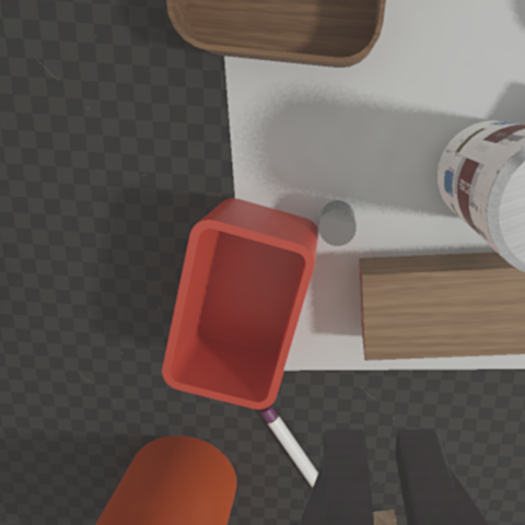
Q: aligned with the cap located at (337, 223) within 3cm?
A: yes
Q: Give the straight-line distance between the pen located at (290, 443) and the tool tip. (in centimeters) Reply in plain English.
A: Measured at the fingertips, my distance to the pen located at (290, 443) is 30.8cm.
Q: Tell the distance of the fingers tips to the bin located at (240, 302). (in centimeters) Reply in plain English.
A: The distance from the fingertips to the bin located at (240, 302) is 26.7cm.
